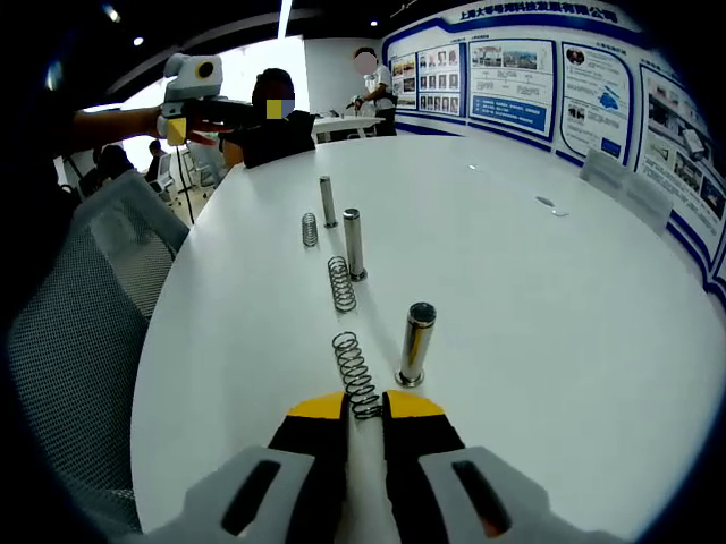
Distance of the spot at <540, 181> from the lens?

Around 43.4 cm

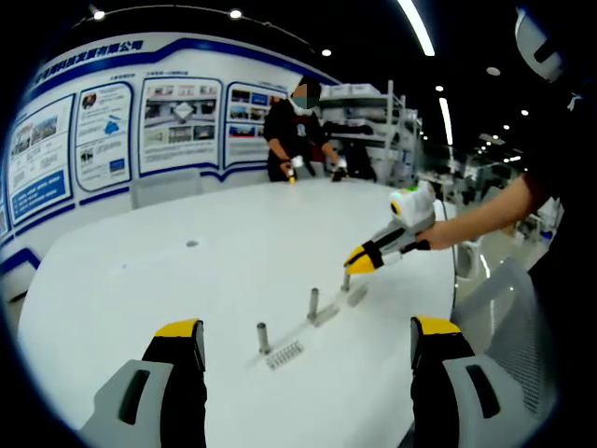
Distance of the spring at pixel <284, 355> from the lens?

Around 22.9 cm

